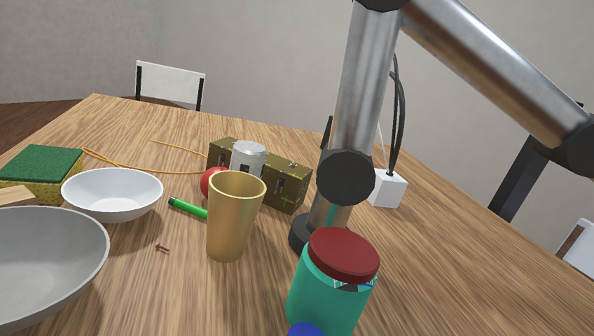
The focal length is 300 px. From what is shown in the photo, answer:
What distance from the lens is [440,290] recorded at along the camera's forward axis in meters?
0.481

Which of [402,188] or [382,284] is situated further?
[402,188]

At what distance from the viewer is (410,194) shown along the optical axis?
2.684 ft

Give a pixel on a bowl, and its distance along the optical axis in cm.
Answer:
[112, 194], 47.7 cm

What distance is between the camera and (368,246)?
344 millimetres

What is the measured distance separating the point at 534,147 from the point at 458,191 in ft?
1.620

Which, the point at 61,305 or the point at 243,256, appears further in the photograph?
the point at 243,256

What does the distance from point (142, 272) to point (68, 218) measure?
0.107 meters

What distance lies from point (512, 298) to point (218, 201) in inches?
20.05

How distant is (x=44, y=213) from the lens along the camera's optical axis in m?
0.354

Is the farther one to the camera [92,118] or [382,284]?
[92,118]

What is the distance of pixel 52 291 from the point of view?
12.25 inches

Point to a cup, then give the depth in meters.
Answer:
(231, 213), 0.373 meters

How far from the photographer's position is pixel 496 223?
2.591 ft

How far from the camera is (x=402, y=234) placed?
613 millimetres

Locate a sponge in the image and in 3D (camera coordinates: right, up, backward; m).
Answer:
(43,171), at (-0.359, -0.004, -0.430)

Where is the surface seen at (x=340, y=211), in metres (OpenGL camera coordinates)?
(0.063, -0.064, -0.443)

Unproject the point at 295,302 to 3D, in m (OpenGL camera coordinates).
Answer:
(-0.002, -0.149, -0.336)

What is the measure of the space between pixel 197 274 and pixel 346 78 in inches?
12.27

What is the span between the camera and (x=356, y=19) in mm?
360
